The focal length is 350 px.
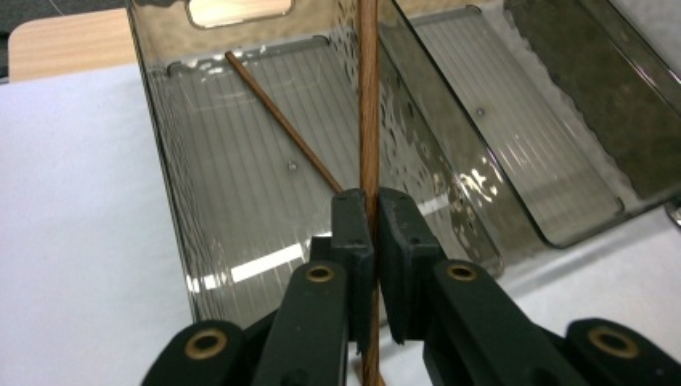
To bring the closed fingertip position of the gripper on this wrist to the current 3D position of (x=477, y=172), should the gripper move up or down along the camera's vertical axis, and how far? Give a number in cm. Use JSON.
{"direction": "up", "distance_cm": 2.1}

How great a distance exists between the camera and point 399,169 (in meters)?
0.264

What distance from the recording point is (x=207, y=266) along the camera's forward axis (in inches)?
9.11

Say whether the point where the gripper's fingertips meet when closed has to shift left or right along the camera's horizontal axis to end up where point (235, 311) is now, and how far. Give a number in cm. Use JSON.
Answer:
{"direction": "left", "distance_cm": 7.8}

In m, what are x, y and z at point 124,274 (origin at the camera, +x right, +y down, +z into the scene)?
(-0.143, 0.054, 0.230)

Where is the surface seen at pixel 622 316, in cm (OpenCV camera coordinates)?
(21.0, 9.1, 25.7)

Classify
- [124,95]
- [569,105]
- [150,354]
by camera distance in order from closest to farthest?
[150,354] < [124,95] < [569,105]

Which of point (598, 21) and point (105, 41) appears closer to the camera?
point (598, 21)

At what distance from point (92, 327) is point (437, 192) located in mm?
232

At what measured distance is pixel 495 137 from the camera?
0.308 meters

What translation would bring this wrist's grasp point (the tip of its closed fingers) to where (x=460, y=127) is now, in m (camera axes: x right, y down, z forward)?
(0.068, -0.050, 0.111)

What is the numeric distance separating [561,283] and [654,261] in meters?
0.088

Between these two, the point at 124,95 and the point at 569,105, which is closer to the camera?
the point at 124,95

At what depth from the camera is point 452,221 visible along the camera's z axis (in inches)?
8.42

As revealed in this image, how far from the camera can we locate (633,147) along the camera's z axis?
0.283 m

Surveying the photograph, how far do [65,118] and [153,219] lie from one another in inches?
4.52

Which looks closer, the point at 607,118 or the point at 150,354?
the point at 150,354

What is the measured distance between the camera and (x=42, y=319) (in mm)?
214

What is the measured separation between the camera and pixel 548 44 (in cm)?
32.7

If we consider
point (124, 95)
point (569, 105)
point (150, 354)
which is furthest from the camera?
point (569, 105)

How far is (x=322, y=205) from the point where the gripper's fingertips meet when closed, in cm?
15.2

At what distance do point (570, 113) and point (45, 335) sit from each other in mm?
438

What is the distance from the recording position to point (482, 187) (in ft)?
0.733

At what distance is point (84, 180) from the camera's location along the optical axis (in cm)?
25.2

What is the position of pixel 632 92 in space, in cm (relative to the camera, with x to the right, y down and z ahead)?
(23.3, -8.1, 27.6)

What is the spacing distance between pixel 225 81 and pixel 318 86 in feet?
0.263

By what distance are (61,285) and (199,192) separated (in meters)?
0.103
